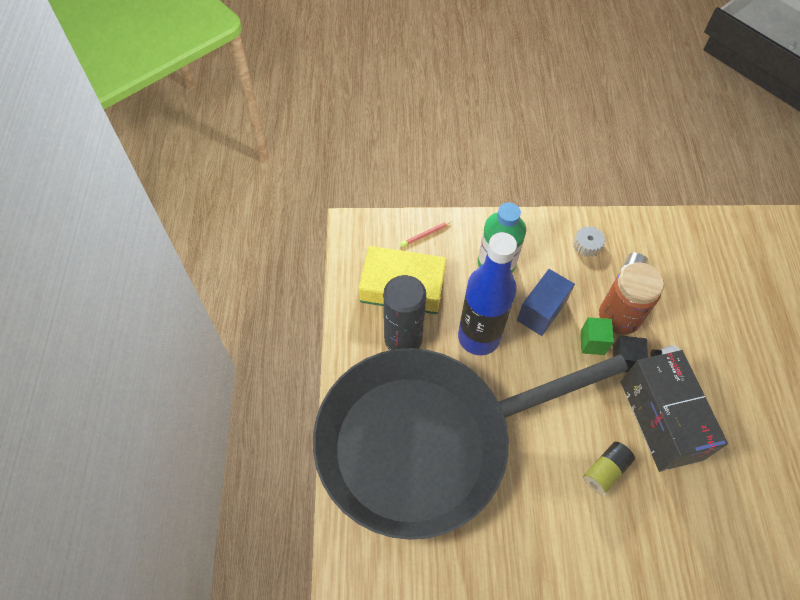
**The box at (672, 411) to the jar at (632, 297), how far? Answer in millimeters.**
around 150 millimetres

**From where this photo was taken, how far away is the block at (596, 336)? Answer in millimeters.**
around 898 millimetres

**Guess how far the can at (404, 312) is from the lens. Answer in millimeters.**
around 813 millimetres

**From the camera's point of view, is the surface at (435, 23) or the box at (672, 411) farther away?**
the surface at (435, 23)

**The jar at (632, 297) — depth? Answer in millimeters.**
around 863 millimetres

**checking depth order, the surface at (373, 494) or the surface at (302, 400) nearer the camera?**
the surface at (373, 494)

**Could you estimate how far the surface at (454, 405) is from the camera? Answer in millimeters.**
around 889 millimetres

